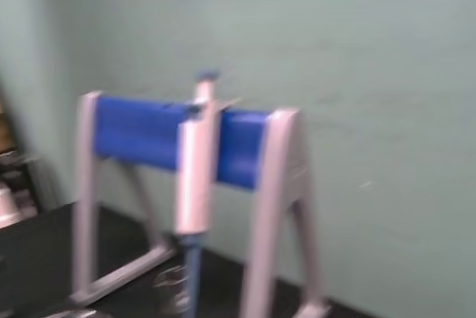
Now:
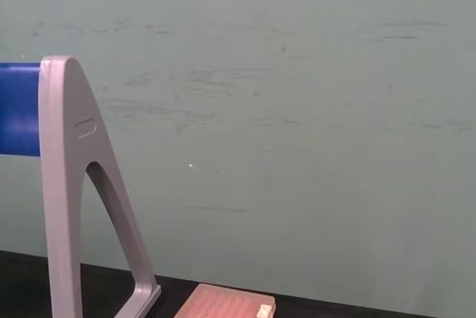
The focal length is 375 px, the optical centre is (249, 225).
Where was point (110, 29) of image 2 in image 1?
[309, 50]
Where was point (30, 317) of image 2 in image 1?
[216, 310]
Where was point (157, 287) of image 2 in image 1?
[328, 307]
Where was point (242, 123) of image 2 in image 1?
[430, 148]
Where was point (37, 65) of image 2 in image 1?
[266, 115]
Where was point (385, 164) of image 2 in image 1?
out of view
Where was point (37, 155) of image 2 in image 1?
[255, 190]
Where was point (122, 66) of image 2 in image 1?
[315, 84]
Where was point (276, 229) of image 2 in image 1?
[450, 261]
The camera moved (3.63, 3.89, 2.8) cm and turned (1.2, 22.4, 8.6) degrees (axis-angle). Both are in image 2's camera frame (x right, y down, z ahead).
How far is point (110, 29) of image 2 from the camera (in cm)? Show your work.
In image 1: (309, 50)
Lens distortion: small
With the camera's turn undone = (309, 50) rotated by (-1.2, -22.4, -8.6) degrees = (134, 59)
Parallax in y = 59 − 29 = 30 px
Pixels from centre = 59 − 225 = -166 px
Depth = (focal length × move down − pixels from centre × move ahead) / parallax = (375 × 3.89 − (-166) × 2.8) / 30 = (1458.75 − (-464.8)) / 30 = 1923.55 / 30 = 64.1 cm
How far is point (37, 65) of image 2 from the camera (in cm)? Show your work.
In image 1: (266, 115)
Lens distortion: small
With the camera's turn undone = (266, 115) rotated by (-1.2, -22.4, -8.6) degrees = (97, 126)
Parallax in y = 126 − 65 = 61 px
Pixels from centre = 126 − 225 = -99 px
Depth = (focal length × move down − pixels from centre × move ahead) / parallax = (375 × 3.89 − (-99) × 2.8) / 61 = (1458.75 − (-277.2)) / 61 = 1735.95 / 61 = 28.5 cm
